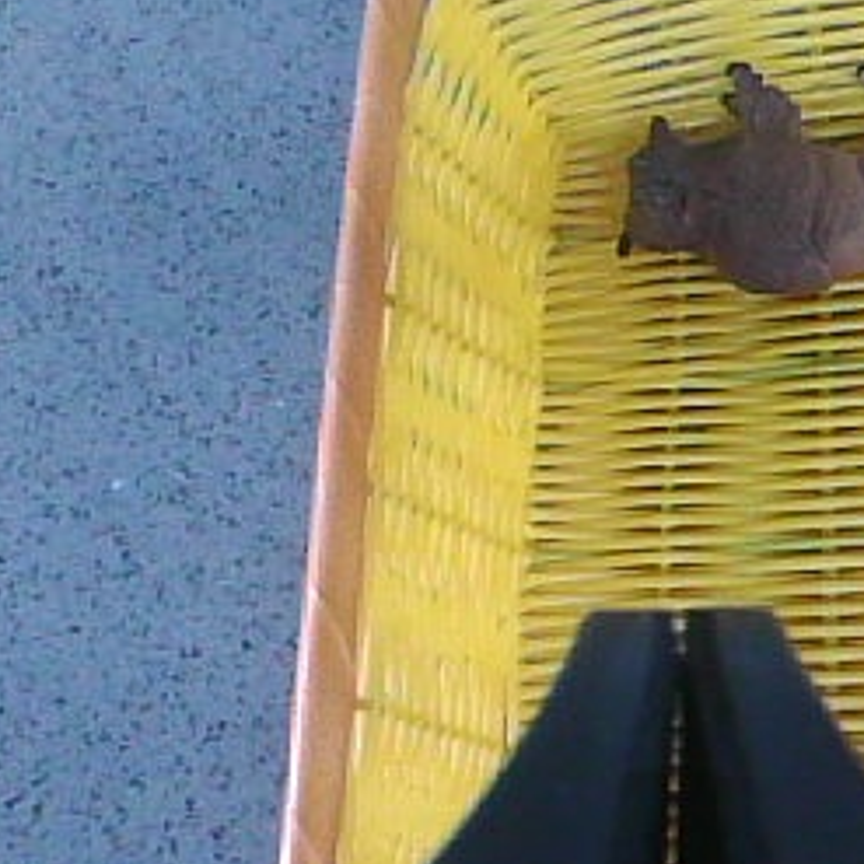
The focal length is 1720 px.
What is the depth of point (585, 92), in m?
0.459
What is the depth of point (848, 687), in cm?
40.7
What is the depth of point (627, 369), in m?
0.442
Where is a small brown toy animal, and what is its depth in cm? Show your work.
Pixel: (795, 215)
Endpoints: (795, 106), (795, 295)
Size in the image = 295 - 106 = 189 px
Actual size ≈ 4.9 cm
Distance from the camera = focal length * actual size / size in the image = 1720 * 4.9 / 189 = 44.6 cm
